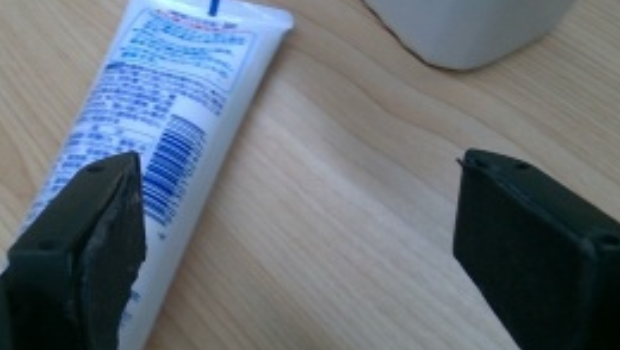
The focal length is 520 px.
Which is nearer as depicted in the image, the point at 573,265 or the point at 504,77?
the point at 573,265

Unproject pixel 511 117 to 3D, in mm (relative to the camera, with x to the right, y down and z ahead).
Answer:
(70, -21, 190)

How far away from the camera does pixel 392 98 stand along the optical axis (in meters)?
0.188

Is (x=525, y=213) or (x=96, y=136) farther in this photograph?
(x=96, y=136)

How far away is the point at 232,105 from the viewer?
0.166 meters

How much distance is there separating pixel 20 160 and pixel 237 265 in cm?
8.2

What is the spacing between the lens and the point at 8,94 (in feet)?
0.571

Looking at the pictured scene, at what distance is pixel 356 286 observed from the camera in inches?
6.31

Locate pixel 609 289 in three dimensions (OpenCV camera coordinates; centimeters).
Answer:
(3.8, 1.4, 7.1)

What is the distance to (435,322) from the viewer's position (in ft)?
0.521

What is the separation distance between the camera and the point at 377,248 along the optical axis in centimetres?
16.6

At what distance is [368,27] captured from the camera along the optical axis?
0.200 m

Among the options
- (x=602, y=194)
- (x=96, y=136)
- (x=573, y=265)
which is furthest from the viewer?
(x=602, y=194)

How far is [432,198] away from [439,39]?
0.174 feet

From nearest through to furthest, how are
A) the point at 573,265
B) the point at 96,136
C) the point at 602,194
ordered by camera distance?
the point at 573,265, the point at 96,136, the point at 602,194

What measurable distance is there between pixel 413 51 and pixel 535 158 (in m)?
0.056

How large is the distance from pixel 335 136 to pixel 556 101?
82mm

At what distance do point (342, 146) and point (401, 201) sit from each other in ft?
0.088

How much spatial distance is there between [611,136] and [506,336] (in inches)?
3.27

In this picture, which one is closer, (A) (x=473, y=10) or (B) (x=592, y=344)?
(B) (x=592, y=344)

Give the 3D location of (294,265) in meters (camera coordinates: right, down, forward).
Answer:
(-0.005, 0.028, 0.161)

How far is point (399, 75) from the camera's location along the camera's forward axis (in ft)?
0.631

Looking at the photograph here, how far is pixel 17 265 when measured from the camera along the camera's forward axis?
61 millimetres
